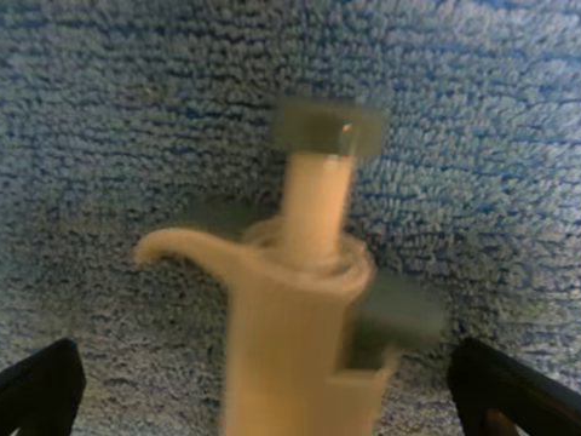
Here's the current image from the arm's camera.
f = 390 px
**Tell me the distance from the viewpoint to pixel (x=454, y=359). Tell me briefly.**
The estimated depth of pixel (x=454, y=359) from the camera is 9.4 cm.

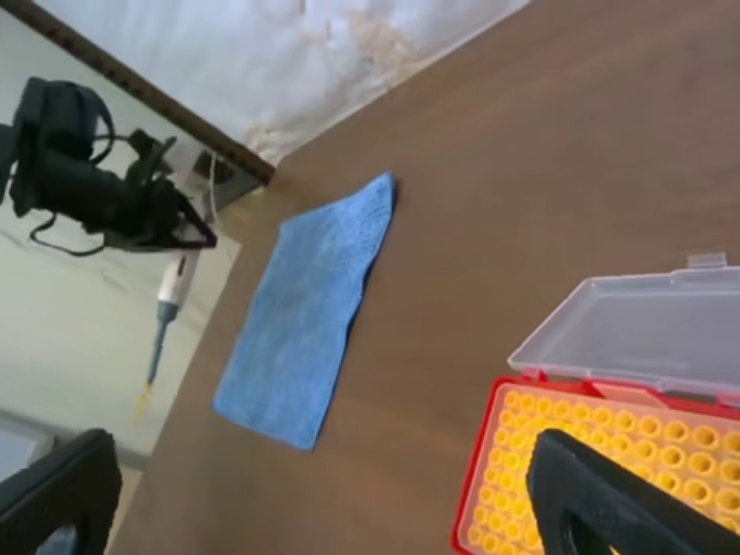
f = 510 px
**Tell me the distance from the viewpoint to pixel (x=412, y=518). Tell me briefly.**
The estimated depth of pixel (x=412, y=518) from the camera is 33.9 cm.

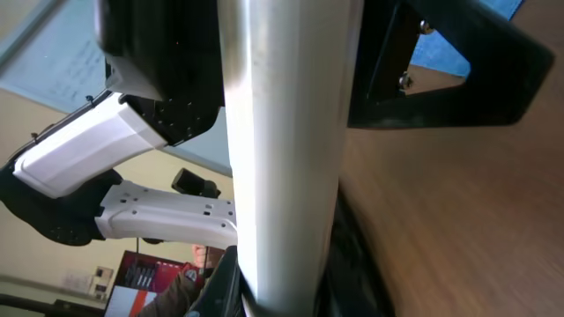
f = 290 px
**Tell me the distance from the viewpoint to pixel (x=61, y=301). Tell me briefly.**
The estimated depth of pixel (x=61, y=301) from the camera is 235.3 cm.

